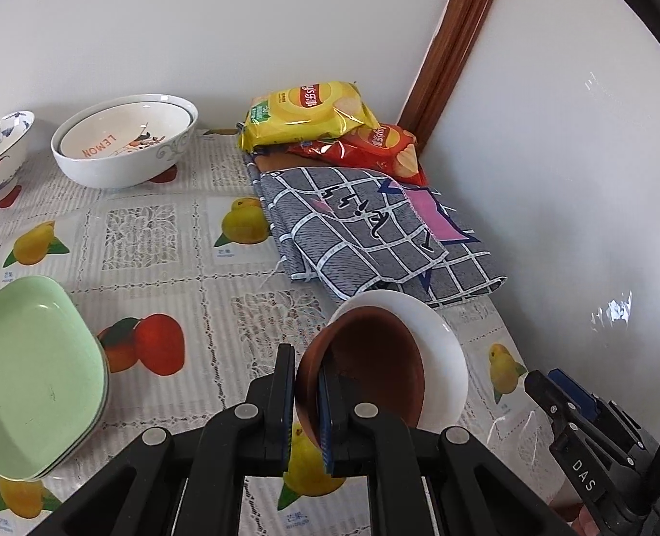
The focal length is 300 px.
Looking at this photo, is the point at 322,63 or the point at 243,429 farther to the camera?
the point at 322,63

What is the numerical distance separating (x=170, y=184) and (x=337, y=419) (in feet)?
1.120

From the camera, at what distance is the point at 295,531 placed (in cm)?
14.6

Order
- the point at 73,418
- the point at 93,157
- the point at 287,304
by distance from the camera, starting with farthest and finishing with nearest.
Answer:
the point at 93,157 → the point at 287,304 → the point at 73,418

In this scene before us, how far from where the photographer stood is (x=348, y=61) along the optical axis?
17.28 inches

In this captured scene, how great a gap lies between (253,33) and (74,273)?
412 millimetres

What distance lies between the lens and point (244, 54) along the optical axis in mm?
364

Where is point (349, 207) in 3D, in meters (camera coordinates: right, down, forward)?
(0.022, -0.066, 0.322)

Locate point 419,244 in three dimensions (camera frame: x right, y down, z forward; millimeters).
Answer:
(105, -28, 337)

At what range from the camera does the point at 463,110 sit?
482mm

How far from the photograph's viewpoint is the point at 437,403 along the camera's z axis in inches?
8.04

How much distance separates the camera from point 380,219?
1.100ft

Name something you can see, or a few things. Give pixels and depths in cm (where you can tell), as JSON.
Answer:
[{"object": "bench", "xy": [163, 242], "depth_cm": 26.1}, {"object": "green plates", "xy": [28, 382]}, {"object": "brown bowl", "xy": [371, 367], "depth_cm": 13.4}, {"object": "large white bowl", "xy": [124, 150]}]

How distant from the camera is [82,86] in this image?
0.869 ft

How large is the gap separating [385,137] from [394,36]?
235 millimetres

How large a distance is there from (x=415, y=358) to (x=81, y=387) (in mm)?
218

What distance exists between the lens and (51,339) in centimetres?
14.8
